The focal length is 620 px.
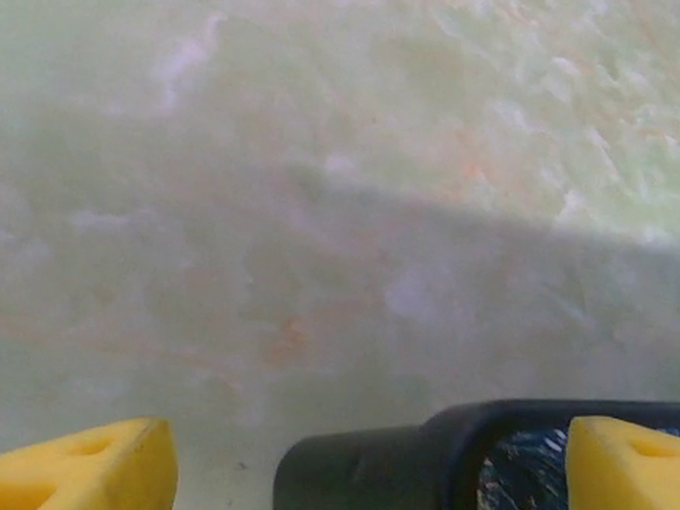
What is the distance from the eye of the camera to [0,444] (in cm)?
14.0

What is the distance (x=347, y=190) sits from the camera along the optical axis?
194 mm

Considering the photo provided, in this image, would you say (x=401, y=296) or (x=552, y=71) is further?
(x=552, y=71)

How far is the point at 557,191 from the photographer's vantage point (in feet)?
0.757

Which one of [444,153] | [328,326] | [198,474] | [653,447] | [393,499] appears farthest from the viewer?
[444,153]

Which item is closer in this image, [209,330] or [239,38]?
[209,330]

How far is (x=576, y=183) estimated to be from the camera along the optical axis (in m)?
0.236

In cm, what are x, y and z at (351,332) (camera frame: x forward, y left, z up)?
(18.1, -0.3, -2.2)

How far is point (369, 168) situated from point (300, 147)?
0.024 meters

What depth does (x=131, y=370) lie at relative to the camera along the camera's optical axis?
0.155m

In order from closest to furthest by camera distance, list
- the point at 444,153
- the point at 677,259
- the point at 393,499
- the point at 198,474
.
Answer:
the point at 393,499, the point at 198,474, the point at 444,153, the point at 677,259

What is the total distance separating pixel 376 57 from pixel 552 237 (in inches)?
3.58

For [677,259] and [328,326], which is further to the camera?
[677,259]

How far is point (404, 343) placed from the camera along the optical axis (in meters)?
0.187

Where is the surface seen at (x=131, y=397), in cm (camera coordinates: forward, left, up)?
(15.4, 5.0, -3.4)

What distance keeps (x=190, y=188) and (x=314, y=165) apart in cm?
4.0

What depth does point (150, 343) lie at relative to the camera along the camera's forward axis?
0.158 metres

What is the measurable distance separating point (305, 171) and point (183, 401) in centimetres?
7.5

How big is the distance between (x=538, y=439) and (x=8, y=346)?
4.66 inches

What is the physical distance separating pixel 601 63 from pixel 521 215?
0.097 metres

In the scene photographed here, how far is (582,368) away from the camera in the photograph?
21.1cm

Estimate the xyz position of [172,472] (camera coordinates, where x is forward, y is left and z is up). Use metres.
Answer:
(0.098, 0.026, -0.033)

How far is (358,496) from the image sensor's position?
11.4cm
